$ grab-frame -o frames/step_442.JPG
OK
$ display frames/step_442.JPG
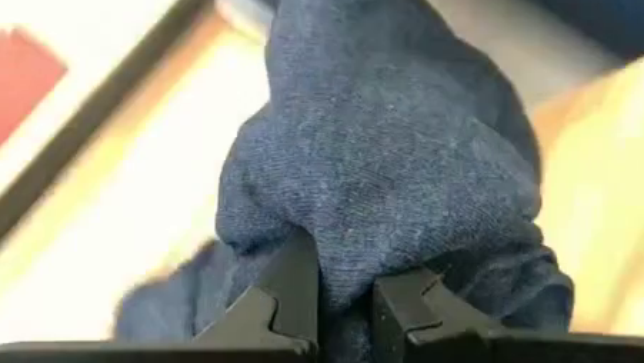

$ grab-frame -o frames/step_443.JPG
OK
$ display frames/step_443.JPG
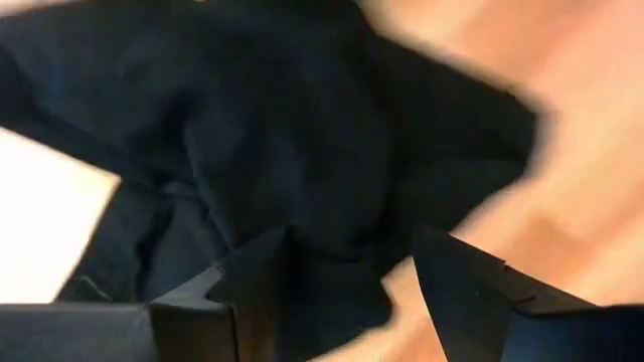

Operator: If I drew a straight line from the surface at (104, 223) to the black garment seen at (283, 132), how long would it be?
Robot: Approx. 3.3 in.
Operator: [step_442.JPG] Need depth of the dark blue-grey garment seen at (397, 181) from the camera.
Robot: Approx. 3.7 in.
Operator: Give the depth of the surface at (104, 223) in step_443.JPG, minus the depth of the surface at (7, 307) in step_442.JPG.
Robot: -5.2 in.
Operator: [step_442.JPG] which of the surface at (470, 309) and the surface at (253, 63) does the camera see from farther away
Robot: The surface at (253, 63).
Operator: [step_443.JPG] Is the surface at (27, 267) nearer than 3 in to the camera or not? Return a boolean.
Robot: False
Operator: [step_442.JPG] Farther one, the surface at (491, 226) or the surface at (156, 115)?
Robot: The surface at (156, 115).
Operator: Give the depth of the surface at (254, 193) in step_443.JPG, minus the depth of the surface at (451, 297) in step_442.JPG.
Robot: 2.4 in.
